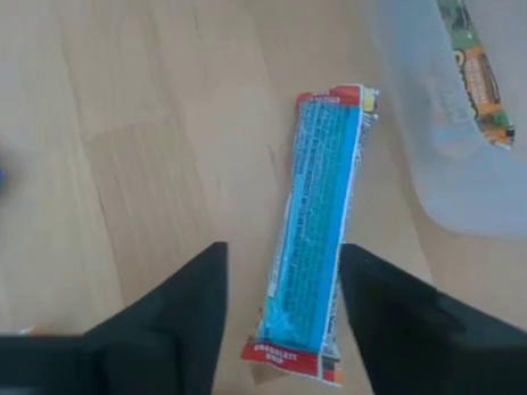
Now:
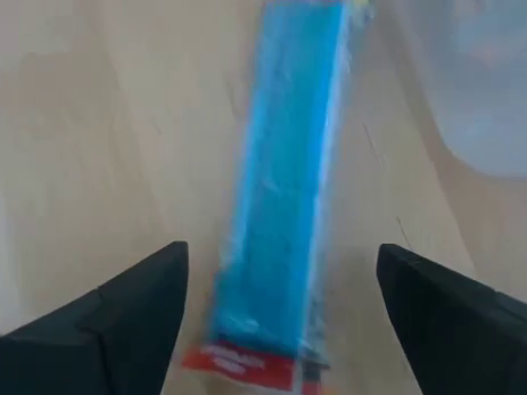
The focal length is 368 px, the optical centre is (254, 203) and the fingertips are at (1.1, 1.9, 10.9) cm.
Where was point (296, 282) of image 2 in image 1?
[320, 302]
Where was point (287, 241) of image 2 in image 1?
[316, 276]
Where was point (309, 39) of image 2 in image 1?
[335, 134]
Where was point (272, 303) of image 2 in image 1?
[303, 316]
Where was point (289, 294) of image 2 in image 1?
[315, 310]
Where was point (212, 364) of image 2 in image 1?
[264, 358]
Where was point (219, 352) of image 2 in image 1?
[267, 349]
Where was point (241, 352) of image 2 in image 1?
[281, 349]
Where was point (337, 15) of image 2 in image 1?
[355, 119]
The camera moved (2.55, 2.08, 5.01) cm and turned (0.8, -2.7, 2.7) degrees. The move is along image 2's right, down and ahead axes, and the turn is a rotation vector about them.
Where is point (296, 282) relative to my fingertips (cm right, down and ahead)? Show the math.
Same point in image 1: (320, 302)
Lens distortion: small
With the camera's turn undone = (320, 302) rotated by (-0.8, 2.7, -2.7) degrees = (343, 305)
Disparity in x = 343 - 296 = 47 px
Pixels from centre = 343 - 254 = 89 px
Depth = (focal length · move right - pixels from centre · move ahead) / disparity = (368 · 2.55 - 89 · 5.01) / 47 = (938.4 - 445.89) / 47 = 492.51 / 47 = 10.5 cm
Right of the camera = (x - centre x) · depth / focal length = (296 - 254) · 10.5 / 368 = 1.2 cm
Down from the camera = (y - centre y) · depth / focal length = (282 - 203) · 10.5 / 368 = 2.3 cm
Offset = (right, down, depth) - fingertips = (1.2, 2.3, 10.5) - (1.1, 1.9, 10.9) = (0.1, 0.4, -0.4) cm
Would the fingertips close on that exact spot? yes
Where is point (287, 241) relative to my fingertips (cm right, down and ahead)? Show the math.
Same point in image 1: (316, 276)
Lens distortion: small
With the camera's turn undone = (316, 276) rotated by (-0.8, 2.7, -2.7) degrees = (338, 279)
Disparity in x = 338 - 287 = 51 px
Pixels from centre = 338 - 254 = 84 px
Depth = (focal length · move right - pixels from centre · move ahead) / disparity = (368 · 2.55 - 84 · 5.01) / 51 = (938.4 - 420.84) / 51 = 517.56 / 51 = 10.1 cm
Right of the camera = (x - centre x) · depth / focal length = (287 - 254) · 10.1 / 368 = 0.9 cm
Down from the camera = (y - centre y) · depth / focal length = (241 - 203) · 10.1 / 368 = 1.0 cm
Offset = (right, down, depth) - fingertips = (0.9, 1.0, 10.1) - (1.1, 1.9, 10.9) = (-0.2, -0.9, -0.8) cm
Would the fingertips close on that exact spot? maybe
